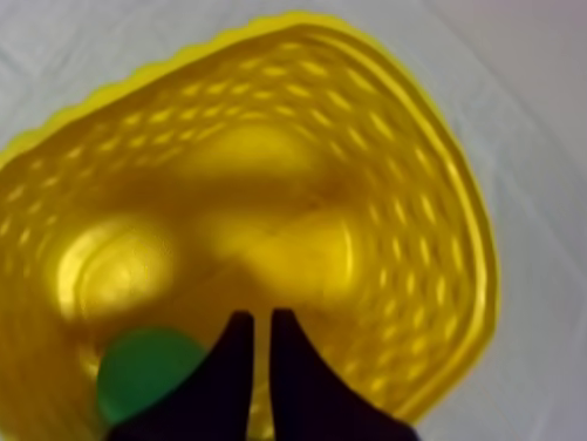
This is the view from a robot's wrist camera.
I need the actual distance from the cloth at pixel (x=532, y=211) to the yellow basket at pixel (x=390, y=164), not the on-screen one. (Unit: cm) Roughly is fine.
18 cm

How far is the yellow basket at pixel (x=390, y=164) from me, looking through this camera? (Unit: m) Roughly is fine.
0.23 m

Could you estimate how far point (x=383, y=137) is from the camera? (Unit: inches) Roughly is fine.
9 in

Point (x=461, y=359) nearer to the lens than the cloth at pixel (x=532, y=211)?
Yes

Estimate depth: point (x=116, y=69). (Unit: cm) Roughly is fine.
24 cm

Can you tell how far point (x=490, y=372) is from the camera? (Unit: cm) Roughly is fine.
31 cm

